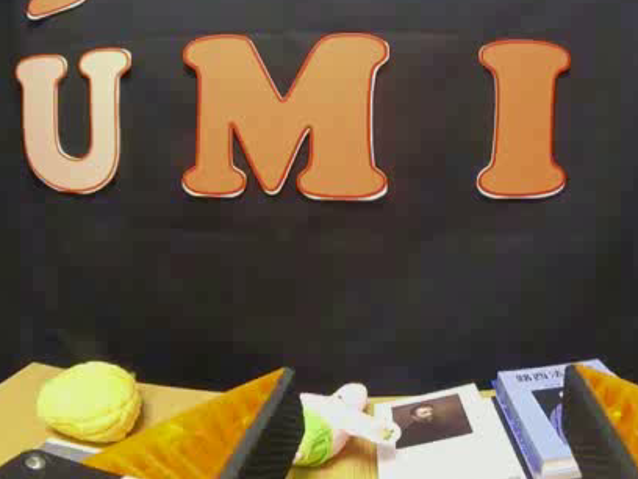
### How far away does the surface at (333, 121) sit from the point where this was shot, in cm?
79 cm

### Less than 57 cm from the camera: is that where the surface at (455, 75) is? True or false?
false

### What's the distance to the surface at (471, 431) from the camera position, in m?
0.58 m

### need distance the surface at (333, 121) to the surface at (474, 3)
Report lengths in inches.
13 in

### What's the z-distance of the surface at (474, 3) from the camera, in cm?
72 cm

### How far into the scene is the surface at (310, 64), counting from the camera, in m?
0.78 m

